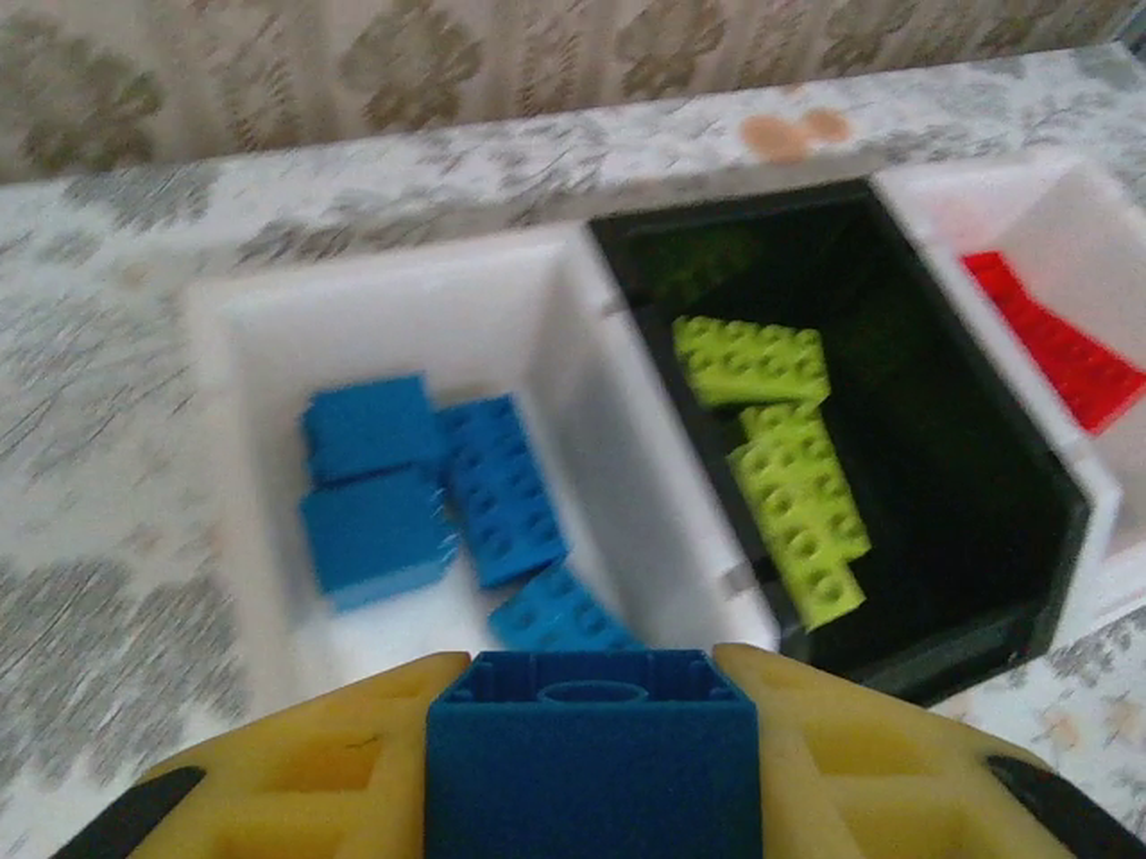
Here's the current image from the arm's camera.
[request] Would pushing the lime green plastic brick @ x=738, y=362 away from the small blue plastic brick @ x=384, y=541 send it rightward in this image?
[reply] Yes
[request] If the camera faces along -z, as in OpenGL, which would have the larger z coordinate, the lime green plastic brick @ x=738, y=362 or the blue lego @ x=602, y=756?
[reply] The blue lego
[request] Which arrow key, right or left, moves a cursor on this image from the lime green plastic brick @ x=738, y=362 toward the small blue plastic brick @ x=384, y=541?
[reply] Left
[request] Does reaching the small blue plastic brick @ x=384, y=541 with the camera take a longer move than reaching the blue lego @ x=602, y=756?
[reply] Yes
